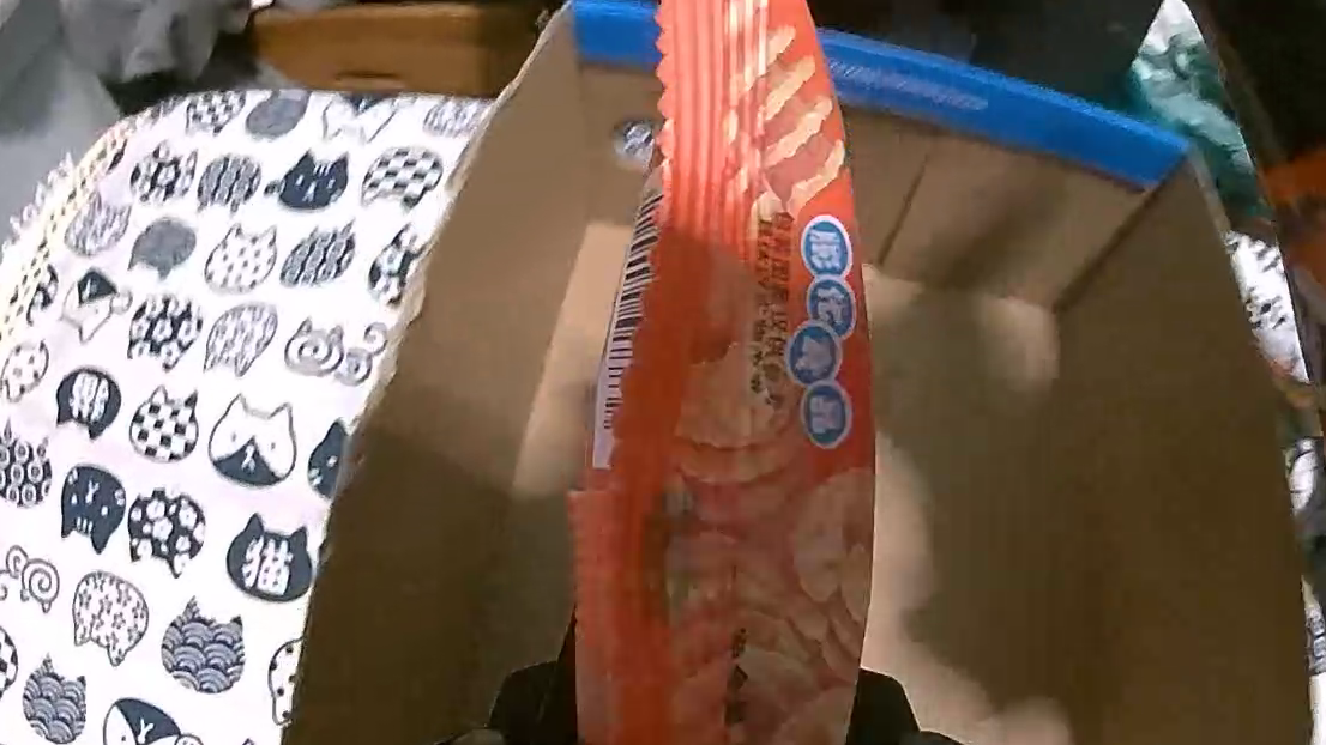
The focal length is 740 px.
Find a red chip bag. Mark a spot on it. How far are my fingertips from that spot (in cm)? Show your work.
Where the fingertips would meet: pixel (694, 611), depth ≈ 13.1 cm
Red chip bag: pixel (723, 507), depth ≈ 6.5 cm
Forward = object depth - fingertip depth = 6.5 - 13.1 = -6.6 cm
Right of the fingertips ≈ 0.3 cm
Down from the fingertips ≈ -2.7 cm
Distance = √(forward² + right² + down²) = √((-6.6)² + 0.3² + (-2.7)²) = 7.1 cm
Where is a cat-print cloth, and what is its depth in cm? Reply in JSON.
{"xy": [170, 361], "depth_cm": 26.8}
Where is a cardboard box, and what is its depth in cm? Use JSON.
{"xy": [1083, 533], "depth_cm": 25.4}
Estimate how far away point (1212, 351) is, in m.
0.189
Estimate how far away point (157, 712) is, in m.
0.209
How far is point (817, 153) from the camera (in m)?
0.069
